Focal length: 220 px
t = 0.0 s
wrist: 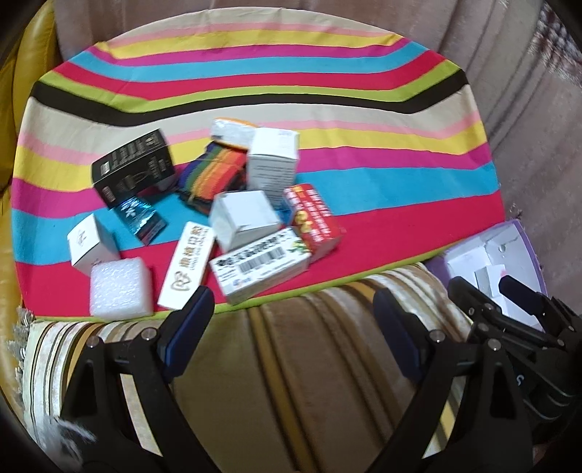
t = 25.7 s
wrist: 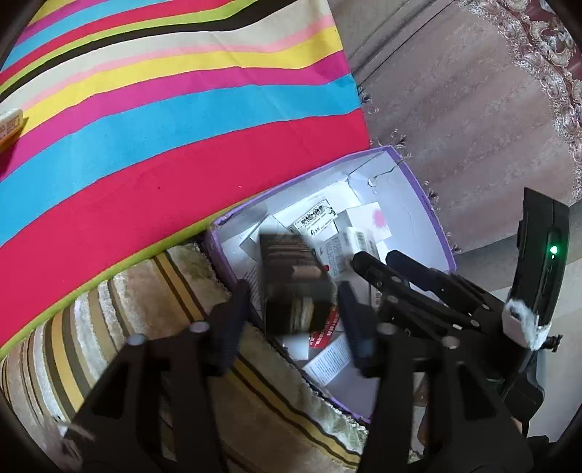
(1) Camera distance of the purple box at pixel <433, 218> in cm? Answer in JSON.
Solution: {"value_cm": 31.4}
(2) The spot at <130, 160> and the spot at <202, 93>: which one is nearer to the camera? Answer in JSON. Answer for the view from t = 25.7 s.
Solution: {"value": "spot at <130, 160>"}
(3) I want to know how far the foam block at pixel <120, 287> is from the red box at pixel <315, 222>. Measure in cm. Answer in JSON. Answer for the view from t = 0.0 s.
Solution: {"value_cm": 17.4}
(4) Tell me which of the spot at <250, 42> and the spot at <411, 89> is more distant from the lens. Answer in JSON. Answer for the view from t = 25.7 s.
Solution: {"value": "spot at <411, 89>"}
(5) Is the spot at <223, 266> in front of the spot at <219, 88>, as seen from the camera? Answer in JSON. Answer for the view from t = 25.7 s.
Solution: {"value": true}
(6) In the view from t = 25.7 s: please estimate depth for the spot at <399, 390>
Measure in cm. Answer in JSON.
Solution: {"value_cm": 4.7}
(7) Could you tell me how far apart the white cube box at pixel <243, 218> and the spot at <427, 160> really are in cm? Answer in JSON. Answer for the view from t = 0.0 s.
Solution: {"value_cm": 36.5}
